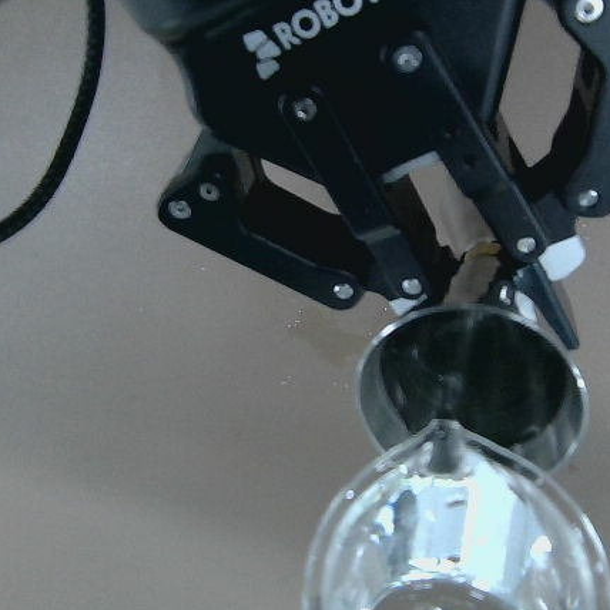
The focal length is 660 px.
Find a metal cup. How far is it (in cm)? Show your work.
Location: (476, 365)
Edge pixels: (360, 366), (586, 397)
Span in the image = √((586 − 360)² + (397 − 366)²) = 228 px
Actual span ≈ 5.9 cm
Distance = focal length × actual span ÷ span in the image = 660 × 5.9 ÷ 228 = 17.1 cm
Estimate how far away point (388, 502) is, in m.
0.142
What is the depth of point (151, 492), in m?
0.526
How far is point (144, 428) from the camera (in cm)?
49.9
